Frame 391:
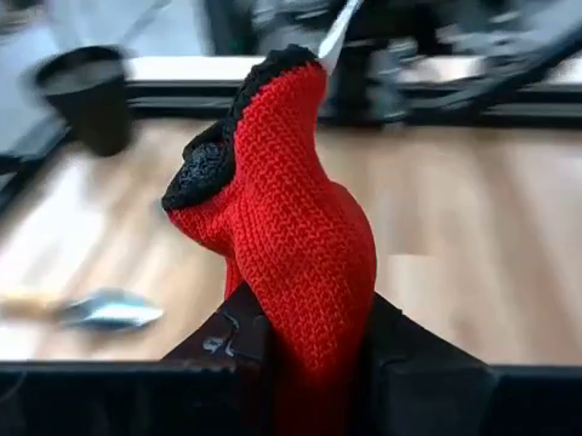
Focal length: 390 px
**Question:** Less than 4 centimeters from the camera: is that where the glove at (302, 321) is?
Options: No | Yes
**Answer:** No

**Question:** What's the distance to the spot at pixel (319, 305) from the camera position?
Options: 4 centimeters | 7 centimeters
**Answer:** 7 centimeters

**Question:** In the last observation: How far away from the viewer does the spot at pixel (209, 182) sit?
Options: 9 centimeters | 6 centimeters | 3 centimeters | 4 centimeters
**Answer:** 9 centimeters

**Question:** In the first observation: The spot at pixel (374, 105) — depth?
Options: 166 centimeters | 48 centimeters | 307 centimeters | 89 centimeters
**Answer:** 48 centimeters

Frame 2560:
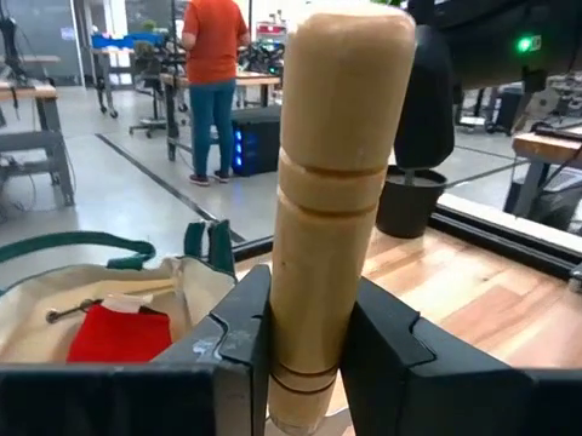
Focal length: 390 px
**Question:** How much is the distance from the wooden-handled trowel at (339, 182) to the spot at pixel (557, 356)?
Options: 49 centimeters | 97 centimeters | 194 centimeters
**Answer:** 49 centimeters

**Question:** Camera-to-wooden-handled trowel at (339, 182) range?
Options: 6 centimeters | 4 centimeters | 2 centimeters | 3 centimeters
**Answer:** 6 centimeters

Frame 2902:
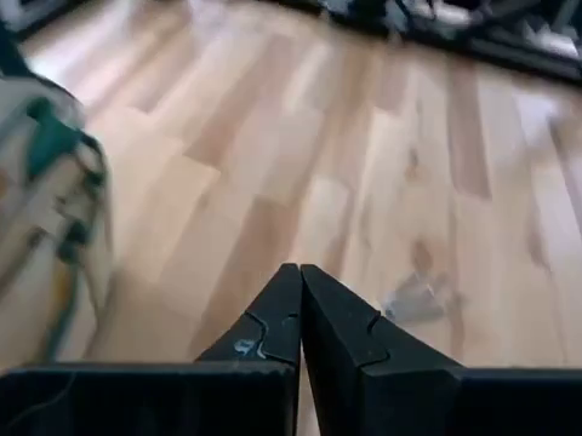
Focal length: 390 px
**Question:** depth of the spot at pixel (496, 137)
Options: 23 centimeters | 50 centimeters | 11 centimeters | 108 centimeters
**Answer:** 50 centimeters

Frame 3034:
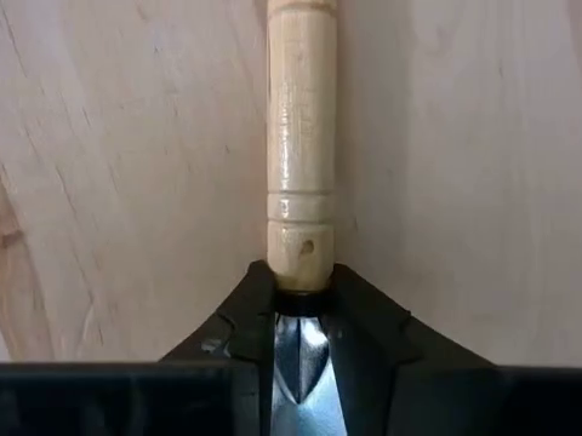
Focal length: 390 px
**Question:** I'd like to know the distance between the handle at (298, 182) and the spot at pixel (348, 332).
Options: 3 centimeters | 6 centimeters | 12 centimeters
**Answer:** 3 centimeters

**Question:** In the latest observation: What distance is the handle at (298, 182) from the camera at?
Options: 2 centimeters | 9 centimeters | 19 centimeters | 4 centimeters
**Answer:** 9 centimeters

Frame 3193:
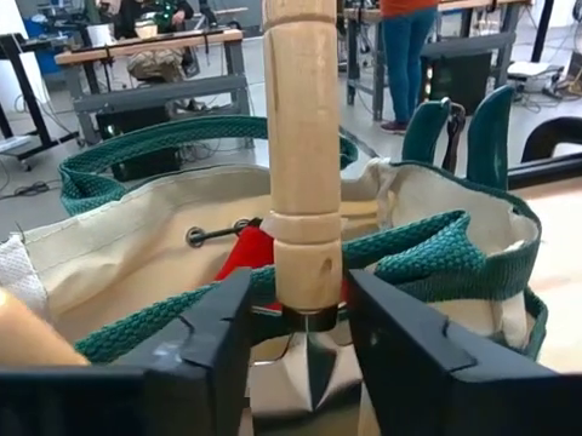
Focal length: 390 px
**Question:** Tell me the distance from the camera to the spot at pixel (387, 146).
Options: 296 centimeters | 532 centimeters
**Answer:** 296 centimeters

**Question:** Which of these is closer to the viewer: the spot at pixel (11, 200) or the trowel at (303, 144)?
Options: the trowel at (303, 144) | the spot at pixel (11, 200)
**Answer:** the trowel at (303, 144)

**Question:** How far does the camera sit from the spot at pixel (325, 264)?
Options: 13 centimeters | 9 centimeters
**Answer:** 9 centimeters

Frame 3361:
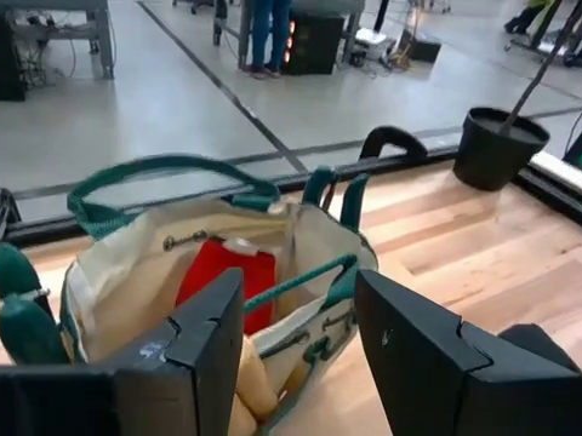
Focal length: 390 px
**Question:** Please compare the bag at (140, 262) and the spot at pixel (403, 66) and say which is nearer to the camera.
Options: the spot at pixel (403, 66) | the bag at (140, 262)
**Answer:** the bag at (140, 262)

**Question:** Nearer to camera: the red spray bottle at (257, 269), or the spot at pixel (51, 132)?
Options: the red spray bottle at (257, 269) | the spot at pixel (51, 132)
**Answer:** the red spray bottle at (257, 269)

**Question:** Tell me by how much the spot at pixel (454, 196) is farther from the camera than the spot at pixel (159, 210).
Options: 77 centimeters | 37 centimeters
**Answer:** 37 centimeters

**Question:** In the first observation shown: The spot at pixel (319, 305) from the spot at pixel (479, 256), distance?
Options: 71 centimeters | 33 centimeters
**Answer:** 33 centimeters

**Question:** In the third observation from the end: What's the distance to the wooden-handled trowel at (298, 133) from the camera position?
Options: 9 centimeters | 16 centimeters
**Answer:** 9 centimeters

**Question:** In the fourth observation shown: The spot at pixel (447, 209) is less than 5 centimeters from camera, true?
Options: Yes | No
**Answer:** No

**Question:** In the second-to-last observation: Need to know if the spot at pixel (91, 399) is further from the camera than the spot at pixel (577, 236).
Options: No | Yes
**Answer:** No

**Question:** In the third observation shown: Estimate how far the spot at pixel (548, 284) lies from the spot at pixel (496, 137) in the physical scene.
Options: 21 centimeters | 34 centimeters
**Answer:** 21 centimeters

